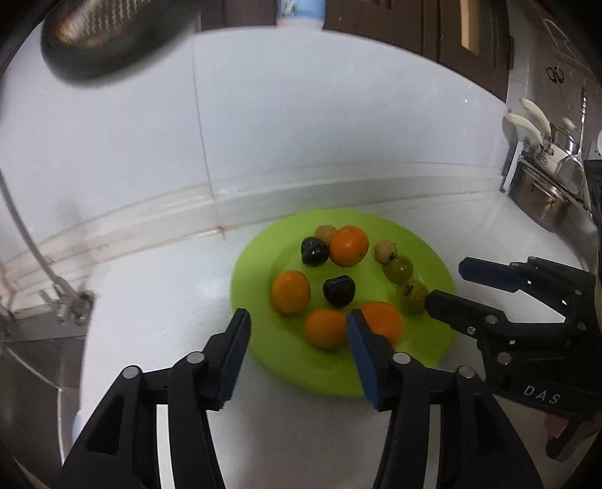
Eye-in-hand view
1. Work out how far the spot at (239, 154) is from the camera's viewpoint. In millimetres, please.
253 mm
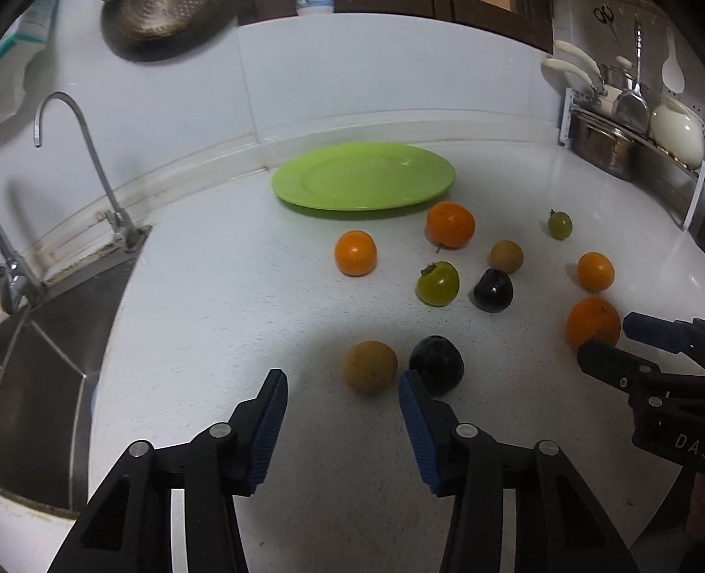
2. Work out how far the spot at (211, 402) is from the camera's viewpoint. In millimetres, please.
144 mm
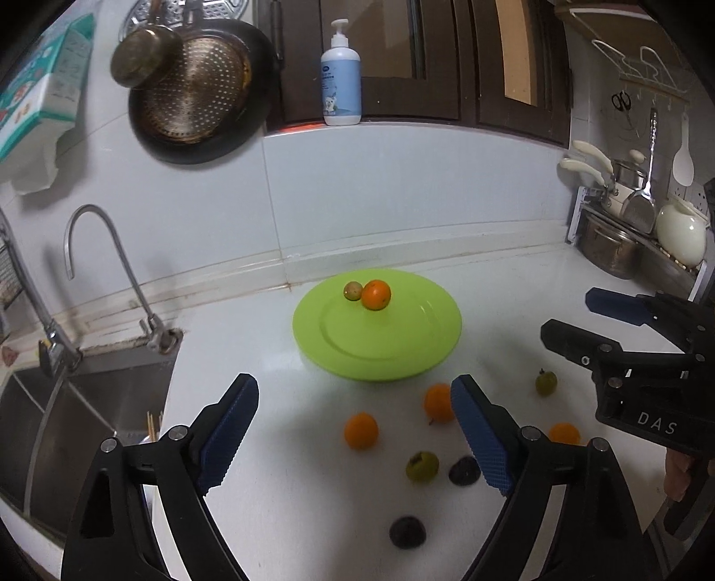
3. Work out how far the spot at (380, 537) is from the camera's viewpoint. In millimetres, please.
159 mm
